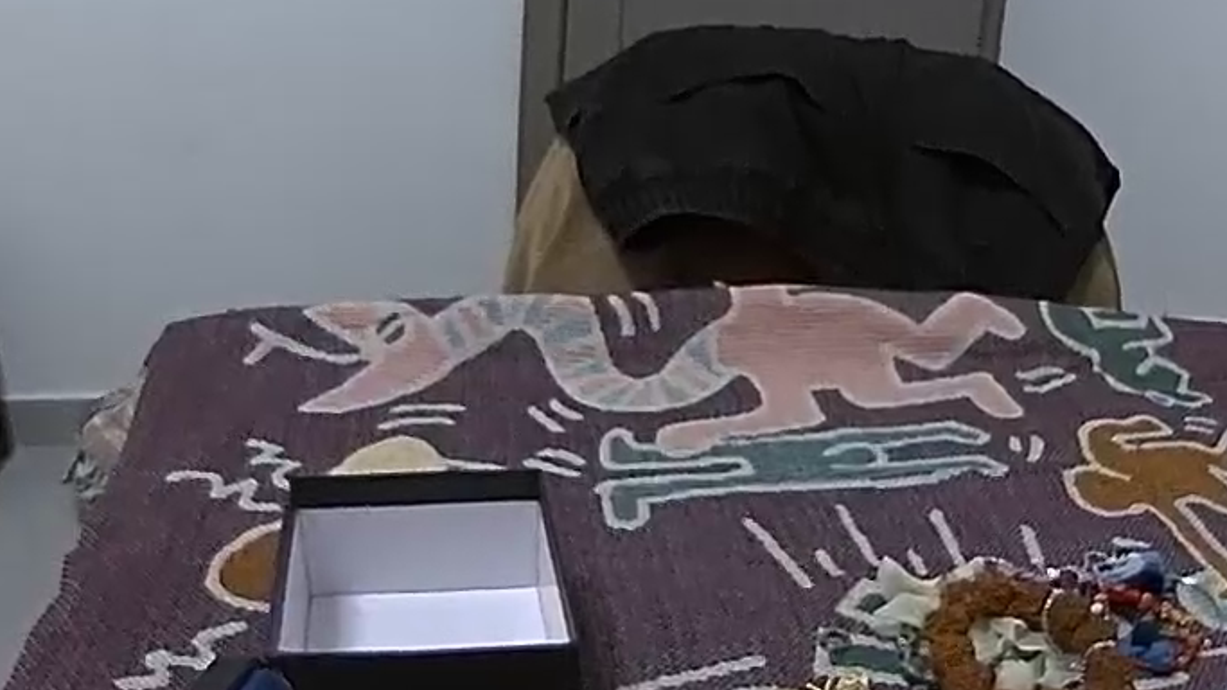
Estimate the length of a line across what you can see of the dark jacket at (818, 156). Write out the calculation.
Real span ≈ 48.9 cm
Edge pixels: (558, 126), (1113, 192)
Span in pixels = √((1113 − 558)² + (192 − 126)²) = 559 px
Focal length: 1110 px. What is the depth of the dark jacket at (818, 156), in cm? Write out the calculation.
Depth = focal length × real span / span in pixels = 1110 × 48.9 / 559 = 97.1 cm
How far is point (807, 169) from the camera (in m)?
0.91
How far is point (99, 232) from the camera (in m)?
1.69
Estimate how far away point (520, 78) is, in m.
1.82
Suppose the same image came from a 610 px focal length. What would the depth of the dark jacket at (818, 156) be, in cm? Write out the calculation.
Depth = focal length × real span / span in pixels = 610 × 48.9 / 559 = 53.4 cm
